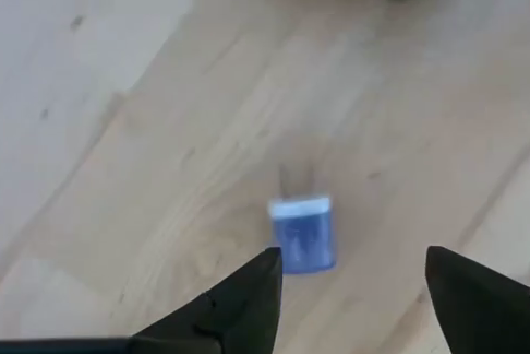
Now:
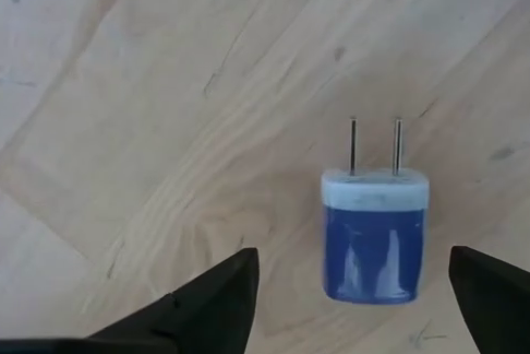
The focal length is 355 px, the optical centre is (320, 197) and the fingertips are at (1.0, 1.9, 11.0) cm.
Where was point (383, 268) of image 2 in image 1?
[313, 248]
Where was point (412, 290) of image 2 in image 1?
[333, 259]
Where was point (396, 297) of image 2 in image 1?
[324, 265]
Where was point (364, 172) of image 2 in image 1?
[292, 196]
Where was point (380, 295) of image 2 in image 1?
[315, 265]
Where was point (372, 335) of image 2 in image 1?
[320, 304]
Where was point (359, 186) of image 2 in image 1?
[290, 203]
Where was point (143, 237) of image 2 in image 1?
[145, 269]
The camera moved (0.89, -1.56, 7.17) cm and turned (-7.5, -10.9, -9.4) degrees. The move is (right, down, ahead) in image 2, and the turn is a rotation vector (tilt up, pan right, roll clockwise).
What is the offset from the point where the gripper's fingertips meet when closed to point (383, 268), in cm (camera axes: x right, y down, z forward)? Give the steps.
In image 1: (313, 248)
Lens distortion: small
Without the rotation = (313, 248) rotated by (7.5, 10.9, 9.4) degrees = (376, 205)
Disparity in y = 205 − 268 = -63 px
Pixels from centre = 205 − 197 = 8 px
Depth = (focal length × move down − pixels from centre × move ahead) ÷ disparity = (355 × (-1.56) − 8 × 7.17) ÷ (-63) = (-553.8 − 57.36) ÷ (-63) = -611.16 ÷ (-63) = 9.7 cm
Right of the camera = (x − centre x) × depth ÷ focal length = (383 − 320) × 9.7 ÷ 355 = 1.7 cm
Down from the camera = (y − centre y) × depth ÷ focal length = (268 − 197) × 9.7 ÷ 355 = 1.9 cm
Offset = (right, down, depth) − fingertips = (1.7, 1.9, 9.7) − (1.0, 1.9, 11.0) = (0.7, 0.0, -1.3) cm
Is that point where the fingertips would close? yes
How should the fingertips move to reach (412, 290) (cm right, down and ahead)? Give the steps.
In image 1: (333, 259)
Lens distortion: small
Without the rotation = (333, 259) rotated by (7.5, 10.9, 9.4) degrees = (394, 220)
Disparity in y = 220 − 290 = -70 px
Pixels from centre = 220 − 197 = 23 px
Depth = (focal length × move down − pixels from centre × move ahead) ÷ disparity = (355 × (-1.56) − 23 × 7.17) ÷ (-70) = (-553.8 − 164.91) ÷ (-70) = -718.71 ÷ (-70) = 10.3 cm
Right of the camera = (x − centre x) × depth ÷ focal length = (412 − 320) × 10.3 ÷ 355 = 2.7 cm
Down from the camera = (y − centre y) × depth ÷ focal length = (290 − 197) × 10.3 ÷ 355 = 2.7 cm
Offset = (right, down, depth) − fingertips = (2.7, 2.7, 10.3) − (1.0, 1.9, 11.0) = (1.7, 0.8, -0.7) cm
Is that point where the fingertips would close? yes
